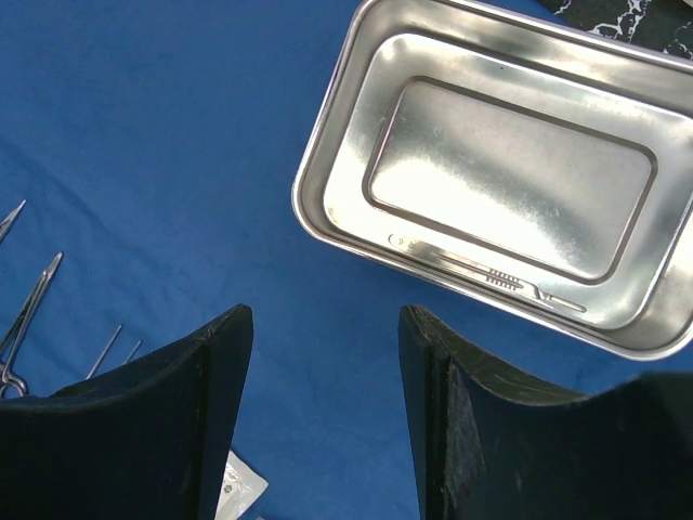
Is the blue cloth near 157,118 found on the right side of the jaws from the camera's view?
no
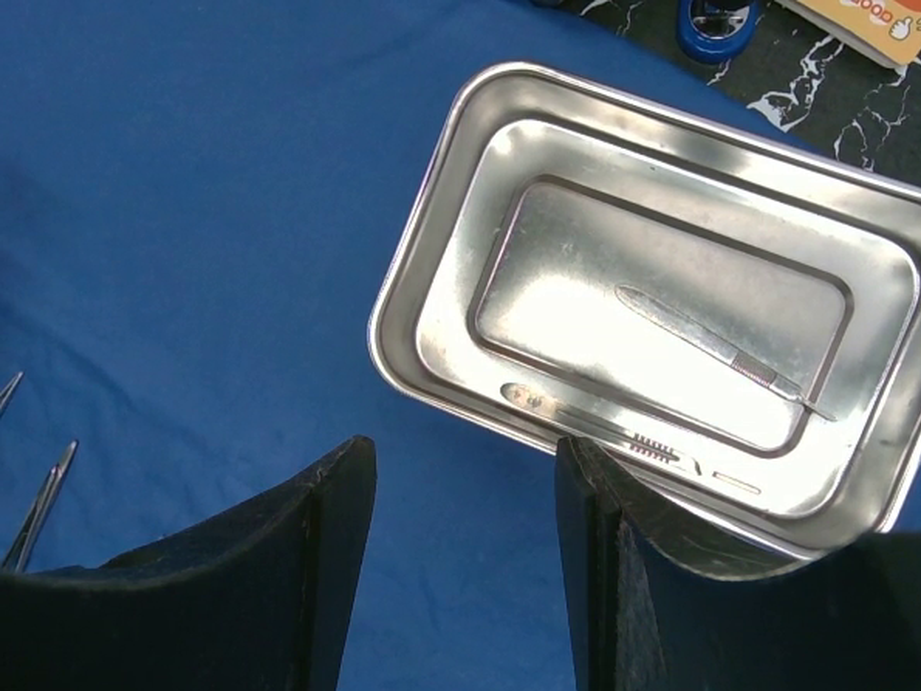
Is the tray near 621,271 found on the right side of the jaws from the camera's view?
yes
